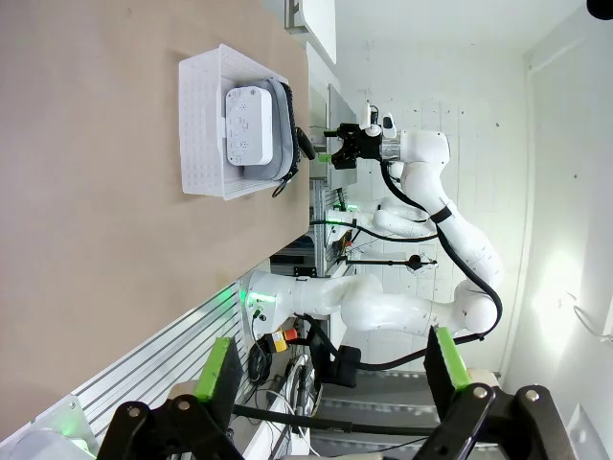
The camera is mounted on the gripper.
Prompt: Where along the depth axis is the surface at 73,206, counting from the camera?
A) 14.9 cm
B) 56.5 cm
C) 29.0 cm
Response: C)

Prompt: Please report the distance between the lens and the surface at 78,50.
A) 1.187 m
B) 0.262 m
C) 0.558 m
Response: B)

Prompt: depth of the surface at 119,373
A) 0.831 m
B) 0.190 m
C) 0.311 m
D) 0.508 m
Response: D)

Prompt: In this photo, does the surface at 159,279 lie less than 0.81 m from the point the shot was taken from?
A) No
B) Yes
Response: B)

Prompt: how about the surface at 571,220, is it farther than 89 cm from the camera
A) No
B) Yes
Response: B)

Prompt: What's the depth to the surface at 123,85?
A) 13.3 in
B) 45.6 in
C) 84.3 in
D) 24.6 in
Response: A)

